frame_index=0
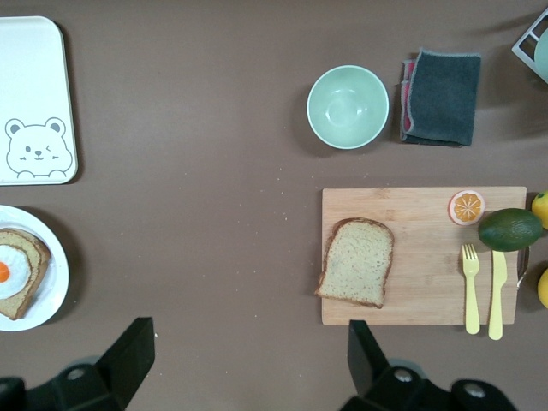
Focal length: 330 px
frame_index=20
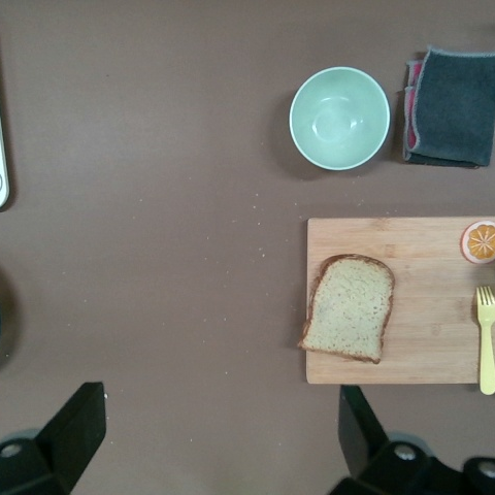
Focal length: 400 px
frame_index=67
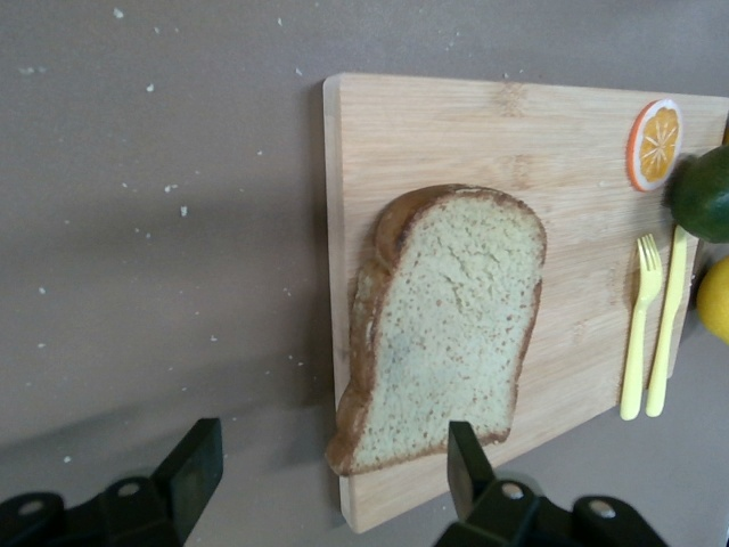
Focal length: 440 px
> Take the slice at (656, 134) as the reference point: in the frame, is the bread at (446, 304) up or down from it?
down
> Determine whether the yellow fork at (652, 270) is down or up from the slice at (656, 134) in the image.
down
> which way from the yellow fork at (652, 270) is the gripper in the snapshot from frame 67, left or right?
left
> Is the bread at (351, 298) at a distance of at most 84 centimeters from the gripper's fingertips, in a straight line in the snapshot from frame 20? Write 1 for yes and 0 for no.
1
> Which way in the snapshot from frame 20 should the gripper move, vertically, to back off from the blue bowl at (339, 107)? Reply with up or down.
down
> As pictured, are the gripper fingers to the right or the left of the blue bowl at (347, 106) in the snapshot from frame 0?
left
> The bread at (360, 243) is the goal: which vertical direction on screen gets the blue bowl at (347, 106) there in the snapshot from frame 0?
down
